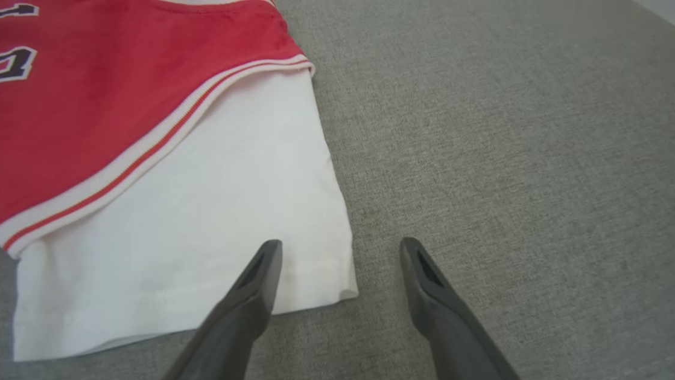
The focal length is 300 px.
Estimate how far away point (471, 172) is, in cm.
12.7
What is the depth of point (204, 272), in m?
0.113
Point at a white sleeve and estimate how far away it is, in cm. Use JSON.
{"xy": [194, 229], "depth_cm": 12.1}
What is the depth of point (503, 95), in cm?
14.5
